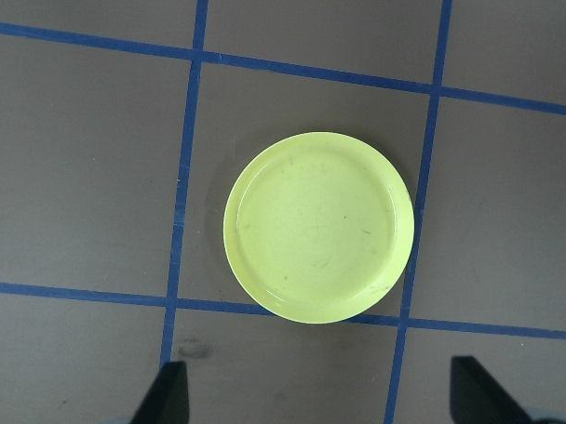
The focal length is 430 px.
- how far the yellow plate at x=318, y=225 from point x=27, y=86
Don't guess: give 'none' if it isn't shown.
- 29.9cm
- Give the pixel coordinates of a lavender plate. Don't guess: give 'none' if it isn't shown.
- none
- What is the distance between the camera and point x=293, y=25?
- 40.7cm
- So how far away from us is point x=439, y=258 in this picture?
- 44.6cm
